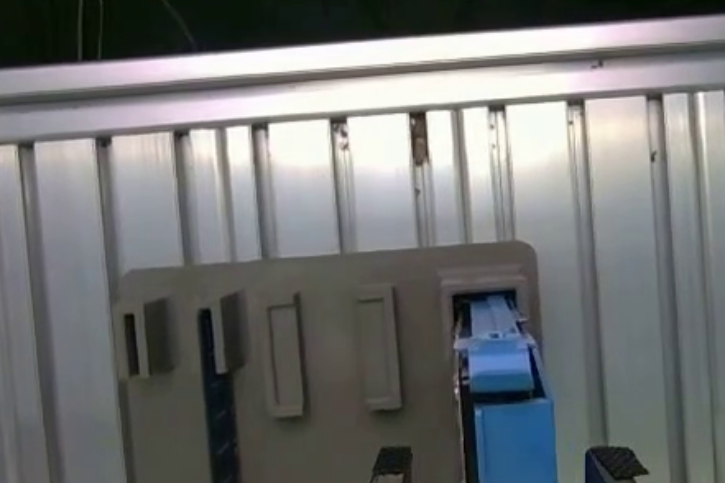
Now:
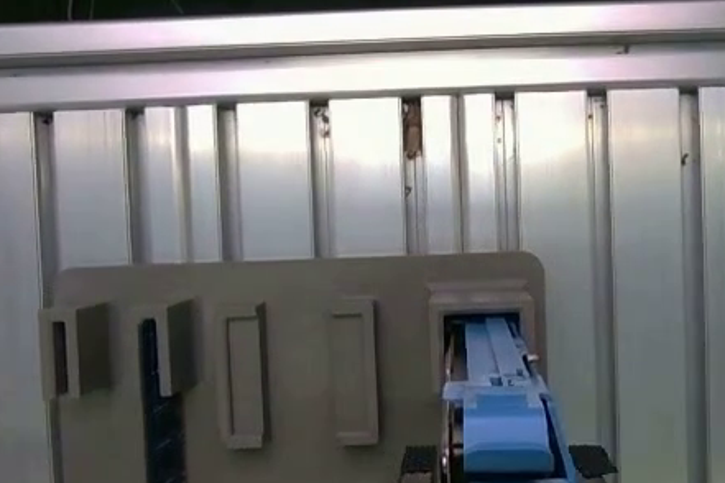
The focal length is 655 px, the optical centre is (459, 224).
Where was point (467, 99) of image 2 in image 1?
[465, 112]
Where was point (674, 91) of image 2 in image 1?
[642, 98]
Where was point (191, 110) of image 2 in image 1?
[229, 131]
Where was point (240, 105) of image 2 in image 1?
[271, 125]
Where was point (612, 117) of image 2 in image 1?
[589, 122]
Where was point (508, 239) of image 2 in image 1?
[505, 230]
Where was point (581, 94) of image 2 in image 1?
[562, 104]
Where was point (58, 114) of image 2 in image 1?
[116, 138]
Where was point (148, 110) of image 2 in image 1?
[192, 132]
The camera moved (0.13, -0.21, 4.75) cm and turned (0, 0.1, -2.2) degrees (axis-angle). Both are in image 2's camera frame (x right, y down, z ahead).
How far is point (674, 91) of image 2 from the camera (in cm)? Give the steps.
Match in image 1: (642, 98)
Lens distortion: small
With the camera's turn undone = (642, 98) rotated by (0, -0.1, 2.2) degrees = (645, 105)
Disparity in x = 645 - 674 = -29 px
Pixels from centre = 645 - 459 = 186 px
Depth = (focal length × move right - pixels from centre × move ahead) / disparity = (655 × 0.13 - 186 × 4.75) / (-29) = (85.15 - 883.5) / (-29) = -798.35 / (-29) = 27.5 cm
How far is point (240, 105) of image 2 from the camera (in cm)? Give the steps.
Match in image 1: (271, 125)
Lens distortion: small
With the camera's turn undone = (271, 125) rotated by (0, -0.1, 2.2) degrees = (274, 118)
Disparity in x = 274 - 240 = 34 px
Pixels from centre = 274 - 459 = -185 px
Depth = (focal length × move right - pixels from centre × move ahead) / disparity = (655 × 0.13 - (-185) × 4.75) / 34 = (85.15 - (-878.75)) / 34 = 963.9 / 34 = 28.3 cm
